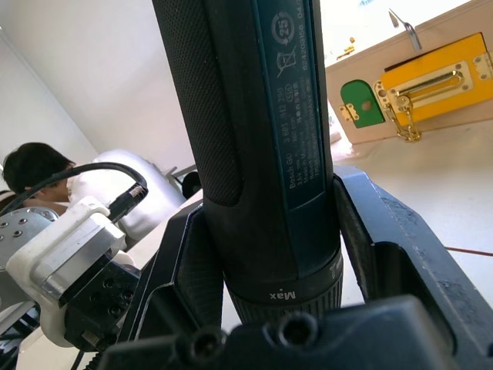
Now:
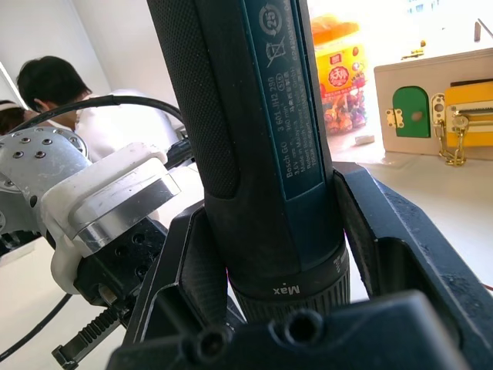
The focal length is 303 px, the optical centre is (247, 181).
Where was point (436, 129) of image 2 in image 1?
[387, 113]
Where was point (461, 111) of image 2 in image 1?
[400, 91]
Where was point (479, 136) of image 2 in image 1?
[424, 109]
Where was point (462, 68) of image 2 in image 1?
[388, 54]
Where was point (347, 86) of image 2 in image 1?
hidden
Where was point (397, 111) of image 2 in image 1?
[348, 106]
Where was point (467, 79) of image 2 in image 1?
[396, 62]
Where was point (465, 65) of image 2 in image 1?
[390, 51]
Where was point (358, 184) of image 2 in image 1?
on the gripper
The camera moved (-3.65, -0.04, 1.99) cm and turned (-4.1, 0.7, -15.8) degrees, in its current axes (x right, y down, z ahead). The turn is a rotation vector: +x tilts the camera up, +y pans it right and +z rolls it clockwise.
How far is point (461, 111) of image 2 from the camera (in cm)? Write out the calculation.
In image 1: (400, 91)
Lens distortion: small
With the camera's turn undone = (400, 91) rotated by (4.1, -0.7, 15.8) degrees = (420, 113)
Parallax in x = 420 - 461 = -41 px
Pixels from centre = 420 - 247 = 173 px
Depth = (focal length · move right - pixels from centre · move ahead) / parallax = (303 · (-3.65) - 173 · 1.99) / (-41) = (-1105.95 - 344.27) / (-41) = -1450.22 / (-41) = 35.4 cm
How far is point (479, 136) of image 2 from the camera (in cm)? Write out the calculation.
In image 1: (424, 109)
Lens distortion: small
With the camera's turn undone = (424, 109) rotated by (4.1, -0.7, 15.8) degrees = (437, 138)
Parallax in x = 437 - 479 = -42 px
Pixels from centre = 437 - 247 = 190 px
Depth = (focal length · move right - pixels from centre · move ahead) / parallax = (303 · (-3.65) - 190 · 1.99) / (-42) = (-1105.95 - 378.1) / (-42) = -1484.05 / (-42) = 35.3 cm
